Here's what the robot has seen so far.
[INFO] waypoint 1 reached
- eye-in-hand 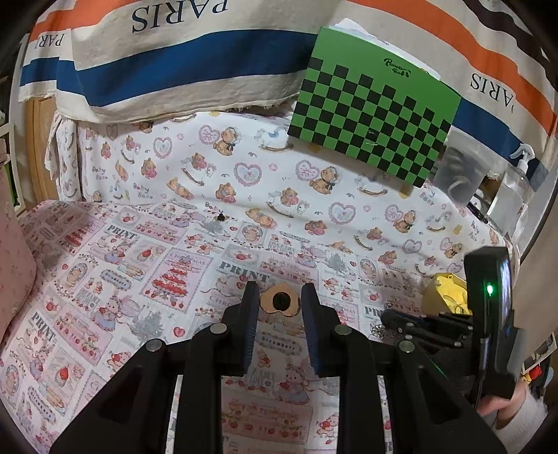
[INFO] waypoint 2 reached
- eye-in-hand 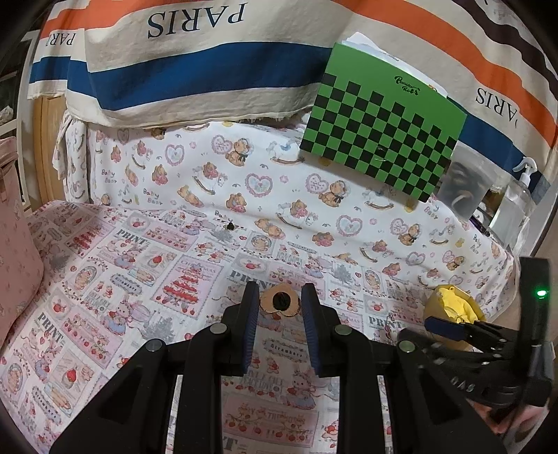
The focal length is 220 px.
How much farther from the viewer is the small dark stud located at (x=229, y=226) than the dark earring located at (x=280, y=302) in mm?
178

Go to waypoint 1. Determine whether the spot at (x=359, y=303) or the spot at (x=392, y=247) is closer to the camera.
spot at (x=359, y=303)

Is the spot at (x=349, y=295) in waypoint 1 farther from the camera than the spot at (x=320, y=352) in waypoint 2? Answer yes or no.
yes

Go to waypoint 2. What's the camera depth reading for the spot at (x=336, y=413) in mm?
130

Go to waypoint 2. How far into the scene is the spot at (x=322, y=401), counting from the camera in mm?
139

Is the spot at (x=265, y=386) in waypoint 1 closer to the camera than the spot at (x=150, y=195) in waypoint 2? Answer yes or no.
yes

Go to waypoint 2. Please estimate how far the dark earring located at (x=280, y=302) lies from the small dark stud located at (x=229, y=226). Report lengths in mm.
199

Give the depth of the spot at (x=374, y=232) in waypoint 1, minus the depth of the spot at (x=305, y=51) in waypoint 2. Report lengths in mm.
85

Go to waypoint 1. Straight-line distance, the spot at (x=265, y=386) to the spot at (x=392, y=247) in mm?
262

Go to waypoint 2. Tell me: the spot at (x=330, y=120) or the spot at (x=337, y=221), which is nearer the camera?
spot at (x=330, y=120)

